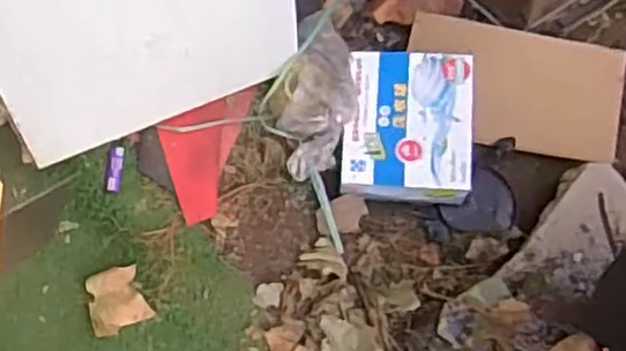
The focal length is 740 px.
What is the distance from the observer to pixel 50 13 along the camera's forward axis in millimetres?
971

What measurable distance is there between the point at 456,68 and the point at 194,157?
44.6cm

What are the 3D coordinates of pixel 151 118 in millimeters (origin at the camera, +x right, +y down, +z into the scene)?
(-261, -92, 1172)

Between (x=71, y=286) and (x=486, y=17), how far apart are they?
876 mm

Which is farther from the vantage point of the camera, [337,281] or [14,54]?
[337,281]

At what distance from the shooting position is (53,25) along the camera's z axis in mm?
985

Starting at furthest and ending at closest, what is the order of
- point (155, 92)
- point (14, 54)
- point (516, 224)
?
point (516, 224) → point (155, 92) → point (14, 54)

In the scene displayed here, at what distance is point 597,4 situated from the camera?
1419 millimetres

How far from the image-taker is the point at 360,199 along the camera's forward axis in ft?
4.133

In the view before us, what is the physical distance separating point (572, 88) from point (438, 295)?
414 mm

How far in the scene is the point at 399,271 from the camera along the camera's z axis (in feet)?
4.063

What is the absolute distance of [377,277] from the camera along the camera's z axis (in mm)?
1232

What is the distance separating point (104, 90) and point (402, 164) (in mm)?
480

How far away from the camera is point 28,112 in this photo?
41.03 inches

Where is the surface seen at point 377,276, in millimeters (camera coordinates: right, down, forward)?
(99, 165, 1233)

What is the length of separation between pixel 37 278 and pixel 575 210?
2.886 ft

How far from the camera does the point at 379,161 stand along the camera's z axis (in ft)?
3.982

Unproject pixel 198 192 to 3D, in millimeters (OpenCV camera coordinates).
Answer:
(-190, 28, 1192)

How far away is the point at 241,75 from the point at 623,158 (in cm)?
69.3

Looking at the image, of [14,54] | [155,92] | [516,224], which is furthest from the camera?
[516,224]

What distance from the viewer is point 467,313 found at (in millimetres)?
1179

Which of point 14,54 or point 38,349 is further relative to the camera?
point 38,349
